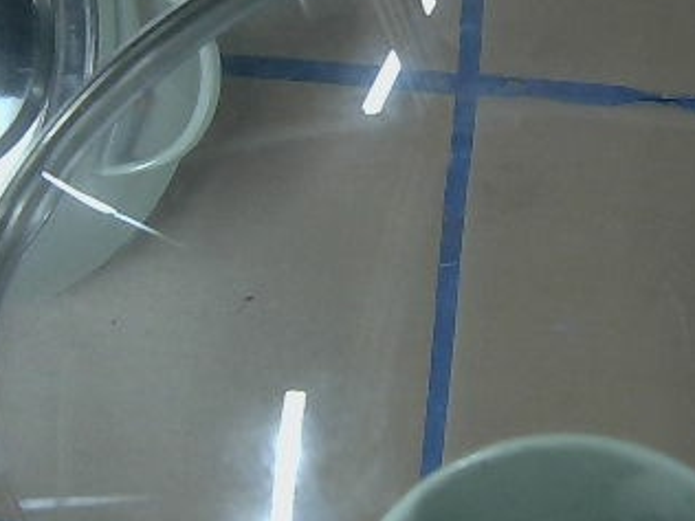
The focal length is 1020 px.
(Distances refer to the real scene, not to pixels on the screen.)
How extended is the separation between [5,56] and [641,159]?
28.1 centimetres

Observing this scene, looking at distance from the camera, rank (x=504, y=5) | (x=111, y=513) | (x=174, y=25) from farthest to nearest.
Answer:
(x=111, y=513) > (x=504, y=5) > (x=174, y=25)

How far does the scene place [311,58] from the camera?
0.473 metres

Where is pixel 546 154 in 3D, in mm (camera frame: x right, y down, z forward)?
(91, -49, 462)

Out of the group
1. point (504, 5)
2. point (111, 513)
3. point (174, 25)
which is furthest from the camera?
point (111, 513)

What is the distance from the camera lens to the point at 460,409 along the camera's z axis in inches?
19.19

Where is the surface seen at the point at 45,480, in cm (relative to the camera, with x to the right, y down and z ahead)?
(-14.5, 10.6, 52.0)

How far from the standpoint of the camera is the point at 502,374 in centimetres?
48.1

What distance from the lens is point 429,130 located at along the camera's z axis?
0.470m

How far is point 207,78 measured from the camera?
36.2cm

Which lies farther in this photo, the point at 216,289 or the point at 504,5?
the point at 216,289

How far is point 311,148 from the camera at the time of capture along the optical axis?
48.0 cm

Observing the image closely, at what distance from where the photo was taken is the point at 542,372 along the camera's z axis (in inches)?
18.83

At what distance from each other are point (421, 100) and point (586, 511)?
0.335m

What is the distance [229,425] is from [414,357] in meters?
0.097

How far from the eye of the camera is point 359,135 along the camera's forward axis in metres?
0.476

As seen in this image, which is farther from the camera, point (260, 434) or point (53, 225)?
point (260, 434)

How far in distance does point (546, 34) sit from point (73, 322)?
0.264 m

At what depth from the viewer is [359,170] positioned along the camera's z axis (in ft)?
1.567

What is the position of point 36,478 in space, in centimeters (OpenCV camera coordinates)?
(-14.9, 10.5, 52.0)

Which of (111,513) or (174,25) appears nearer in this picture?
(174,25)

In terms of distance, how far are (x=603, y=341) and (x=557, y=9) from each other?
0.513 feet

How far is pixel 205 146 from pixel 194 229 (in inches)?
1.57
